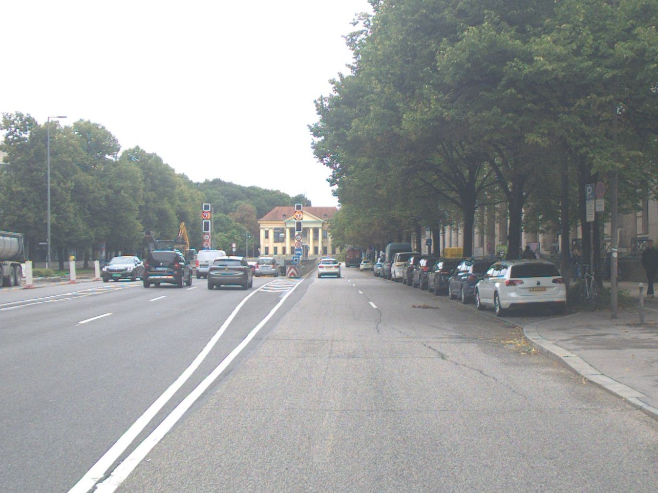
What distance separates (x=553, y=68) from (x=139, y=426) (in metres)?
12.4

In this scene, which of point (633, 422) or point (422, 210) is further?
point (422, 210)

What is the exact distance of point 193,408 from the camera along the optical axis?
7782 mm

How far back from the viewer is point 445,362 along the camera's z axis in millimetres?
11485

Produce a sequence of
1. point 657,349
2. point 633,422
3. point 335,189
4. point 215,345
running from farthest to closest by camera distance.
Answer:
point 335,189
point 215,345
point 657,349
point 633,422

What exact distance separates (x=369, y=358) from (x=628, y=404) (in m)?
4.55

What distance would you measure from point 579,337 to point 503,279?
7.30m

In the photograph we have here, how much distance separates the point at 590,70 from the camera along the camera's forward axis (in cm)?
1682

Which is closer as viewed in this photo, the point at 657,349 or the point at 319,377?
the point at 319,377

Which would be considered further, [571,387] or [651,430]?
[571,387]

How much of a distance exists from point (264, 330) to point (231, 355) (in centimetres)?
410

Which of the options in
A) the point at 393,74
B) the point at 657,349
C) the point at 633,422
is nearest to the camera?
the point at 633,422

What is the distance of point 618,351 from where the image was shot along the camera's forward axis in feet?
37.9

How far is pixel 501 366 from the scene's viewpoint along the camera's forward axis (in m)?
11.1

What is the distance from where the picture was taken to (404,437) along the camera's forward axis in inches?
264

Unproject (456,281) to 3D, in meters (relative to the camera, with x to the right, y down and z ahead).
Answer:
(4.65, 1.21, 28.50)

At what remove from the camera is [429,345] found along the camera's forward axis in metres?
13.7

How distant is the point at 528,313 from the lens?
2091 centimetres

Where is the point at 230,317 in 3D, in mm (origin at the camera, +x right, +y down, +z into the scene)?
(-2352, 1630, 19000)

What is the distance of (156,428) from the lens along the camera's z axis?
696 centimetres

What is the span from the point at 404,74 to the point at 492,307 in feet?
25.3

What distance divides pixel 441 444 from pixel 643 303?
16.1 m

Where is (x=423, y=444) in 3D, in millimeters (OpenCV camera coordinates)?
(774, 1552, 6449)
